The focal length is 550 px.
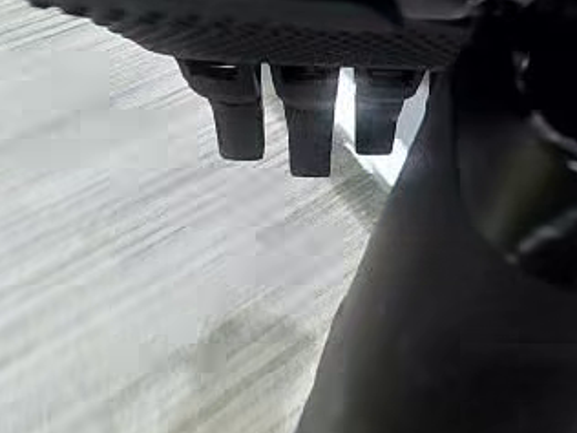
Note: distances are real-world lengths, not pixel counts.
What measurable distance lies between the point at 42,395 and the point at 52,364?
28 mm

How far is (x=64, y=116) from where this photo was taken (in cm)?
69.7

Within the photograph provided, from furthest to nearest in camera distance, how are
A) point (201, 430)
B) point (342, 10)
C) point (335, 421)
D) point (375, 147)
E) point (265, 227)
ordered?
1. point (265, 227)
2. point (201, 430)
3. point (375, 147)
4. point (335, 421)
5. point (342, 10)

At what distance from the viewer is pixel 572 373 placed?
6.4 cm

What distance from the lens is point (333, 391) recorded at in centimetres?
8.9

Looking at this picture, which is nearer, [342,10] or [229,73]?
[342,10]

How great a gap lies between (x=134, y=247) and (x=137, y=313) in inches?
2.84

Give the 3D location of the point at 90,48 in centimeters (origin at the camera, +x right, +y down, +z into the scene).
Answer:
(-25.0, -21.6, 73.6)

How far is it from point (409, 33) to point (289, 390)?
1.902ft

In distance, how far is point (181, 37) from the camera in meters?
0.075

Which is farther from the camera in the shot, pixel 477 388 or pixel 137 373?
pixel 137 373

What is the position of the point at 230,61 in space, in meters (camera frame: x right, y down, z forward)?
(-0.009, -0.025, 0.088)

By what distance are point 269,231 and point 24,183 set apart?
0.271 meters

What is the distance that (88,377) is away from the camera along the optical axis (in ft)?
1.954

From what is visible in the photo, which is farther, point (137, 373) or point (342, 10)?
point (137, 373)

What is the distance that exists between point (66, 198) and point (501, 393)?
25.69 inches

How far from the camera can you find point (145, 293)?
2.069ft

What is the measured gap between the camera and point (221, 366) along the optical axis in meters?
0.611

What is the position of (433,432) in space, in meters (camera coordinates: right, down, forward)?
(0.019, 0.028, 0.074)

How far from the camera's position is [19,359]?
59.7 centimetres

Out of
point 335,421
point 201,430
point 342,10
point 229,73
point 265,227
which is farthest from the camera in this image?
point 265,227

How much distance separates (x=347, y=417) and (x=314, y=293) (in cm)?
56.6

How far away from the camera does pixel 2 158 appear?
2.204ft
